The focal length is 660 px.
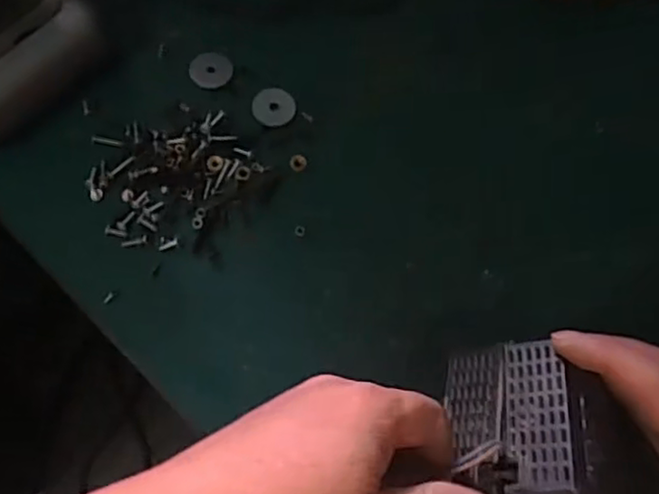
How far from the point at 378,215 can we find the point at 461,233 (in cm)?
5.6

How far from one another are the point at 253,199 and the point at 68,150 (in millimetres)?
126

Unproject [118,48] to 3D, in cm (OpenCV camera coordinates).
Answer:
(-14.6, -13.7, 44.8)

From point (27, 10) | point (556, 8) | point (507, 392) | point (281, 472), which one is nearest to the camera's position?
point (281, 472)

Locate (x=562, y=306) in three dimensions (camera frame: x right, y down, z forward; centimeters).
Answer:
(15.0, 3.8, 43.3)

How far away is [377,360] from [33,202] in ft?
0.782

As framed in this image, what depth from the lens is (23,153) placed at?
0.413 metres

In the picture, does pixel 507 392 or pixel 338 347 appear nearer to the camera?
pixel 507 392

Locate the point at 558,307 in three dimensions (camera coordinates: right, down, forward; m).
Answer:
(0.148, 0.039, 0.434)

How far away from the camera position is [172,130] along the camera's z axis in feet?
1.442

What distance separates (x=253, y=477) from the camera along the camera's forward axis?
21.1 cm

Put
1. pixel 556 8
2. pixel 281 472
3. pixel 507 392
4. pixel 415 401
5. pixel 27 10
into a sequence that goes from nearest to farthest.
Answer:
pixel 281 472, pixel 415 401, pixel 507 392, pixel 27 10, pixel 556 8

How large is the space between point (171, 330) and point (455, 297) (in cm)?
18.0

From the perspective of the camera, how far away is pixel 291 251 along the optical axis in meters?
0.426

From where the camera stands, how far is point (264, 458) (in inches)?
8.54

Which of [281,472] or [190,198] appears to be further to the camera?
[190,198]

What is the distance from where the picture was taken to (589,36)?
18.77 inches

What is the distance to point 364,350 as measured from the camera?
16.09 inches

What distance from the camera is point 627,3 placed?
1.552 feet

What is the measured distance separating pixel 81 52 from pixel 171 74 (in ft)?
0.196

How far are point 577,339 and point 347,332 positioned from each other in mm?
165

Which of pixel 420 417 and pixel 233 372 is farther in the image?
pixel 233 372

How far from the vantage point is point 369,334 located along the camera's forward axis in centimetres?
41.2
